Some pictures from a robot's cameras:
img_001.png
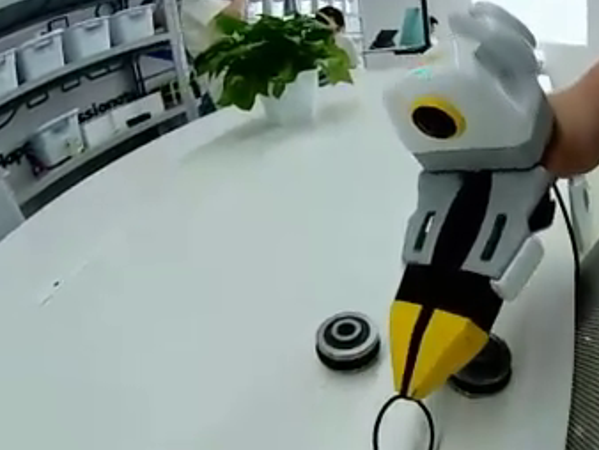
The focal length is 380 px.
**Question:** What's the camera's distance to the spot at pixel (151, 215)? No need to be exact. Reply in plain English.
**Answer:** 570 millimeters, roughly.

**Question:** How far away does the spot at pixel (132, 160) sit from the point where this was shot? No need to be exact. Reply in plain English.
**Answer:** 1021 millimeters from the camera.

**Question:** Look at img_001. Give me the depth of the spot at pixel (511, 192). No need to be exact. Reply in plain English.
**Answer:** It's about 163 millimeters away.

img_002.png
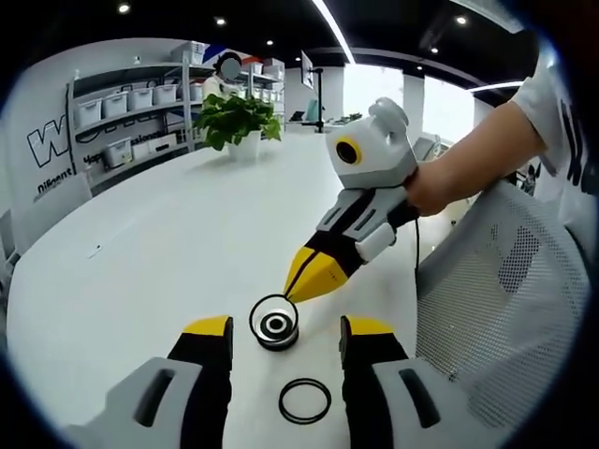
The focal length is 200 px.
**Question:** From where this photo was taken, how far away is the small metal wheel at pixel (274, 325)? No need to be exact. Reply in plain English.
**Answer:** Close to 172 millimeters.

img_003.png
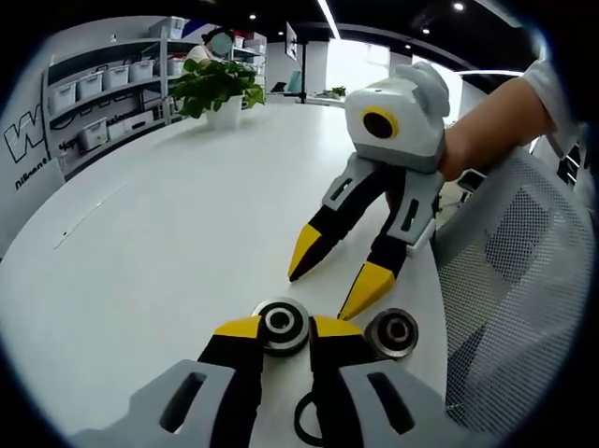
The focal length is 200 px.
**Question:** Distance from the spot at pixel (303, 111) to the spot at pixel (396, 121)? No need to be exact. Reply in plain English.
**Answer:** Best guess: 1147 millimeters.

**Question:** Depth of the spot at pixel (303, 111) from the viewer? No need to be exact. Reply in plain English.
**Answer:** About 1060 millimeters from the camera.

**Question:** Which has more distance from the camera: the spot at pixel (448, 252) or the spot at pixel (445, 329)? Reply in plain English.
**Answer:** Looks like the spot at pixel (448, 252).

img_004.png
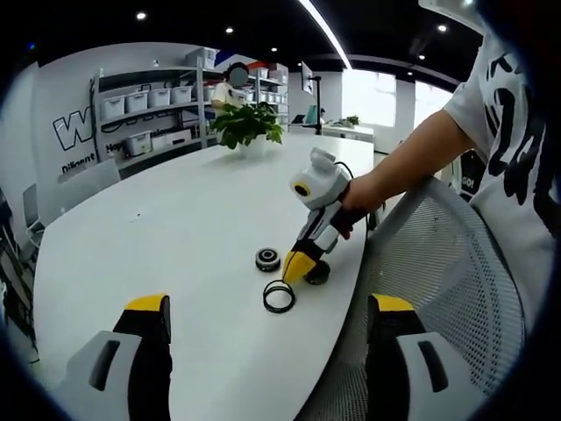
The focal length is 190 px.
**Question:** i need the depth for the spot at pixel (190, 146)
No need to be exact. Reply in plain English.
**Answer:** 2649 millimeters, roughly.

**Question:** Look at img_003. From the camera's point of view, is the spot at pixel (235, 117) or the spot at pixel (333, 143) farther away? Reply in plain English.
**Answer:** Probably the spot at pixel (235, 117).

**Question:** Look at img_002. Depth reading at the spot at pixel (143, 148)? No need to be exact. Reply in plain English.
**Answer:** Roughly 1684 millimeters.

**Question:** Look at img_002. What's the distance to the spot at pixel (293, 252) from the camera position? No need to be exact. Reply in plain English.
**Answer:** 294 millimeters.

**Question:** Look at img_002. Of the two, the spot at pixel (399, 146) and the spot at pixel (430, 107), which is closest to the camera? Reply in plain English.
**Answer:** The spot at pixel (399, 146) is nearer the lens.

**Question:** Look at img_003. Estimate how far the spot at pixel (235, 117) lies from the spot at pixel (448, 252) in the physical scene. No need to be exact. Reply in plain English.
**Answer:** 768 millimeters

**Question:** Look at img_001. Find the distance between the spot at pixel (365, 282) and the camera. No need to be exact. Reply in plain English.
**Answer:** I'd say 309 millimeters.

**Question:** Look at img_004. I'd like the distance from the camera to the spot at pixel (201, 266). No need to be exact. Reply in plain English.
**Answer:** Its depth is about 305 millimeters.

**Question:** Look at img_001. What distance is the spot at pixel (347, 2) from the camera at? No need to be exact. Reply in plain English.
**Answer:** Approximately 4087 millimeters.

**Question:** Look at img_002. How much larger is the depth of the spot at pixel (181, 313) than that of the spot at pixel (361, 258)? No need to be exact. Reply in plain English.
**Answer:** Roughly 45 millimeters farther from the camera.

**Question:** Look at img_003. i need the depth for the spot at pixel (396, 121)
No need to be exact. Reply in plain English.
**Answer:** It's roughly 105 millimeters from the lens.

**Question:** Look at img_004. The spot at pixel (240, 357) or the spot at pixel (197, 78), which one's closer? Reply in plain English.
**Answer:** Going with the spot at pixel (240, 357).

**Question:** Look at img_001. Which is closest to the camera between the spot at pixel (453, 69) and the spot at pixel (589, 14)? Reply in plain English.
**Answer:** The spot at pixel (453, 69) is nearer the lens.

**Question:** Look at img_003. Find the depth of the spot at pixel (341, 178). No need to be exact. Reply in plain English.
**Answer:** Close to 176 millimeters.

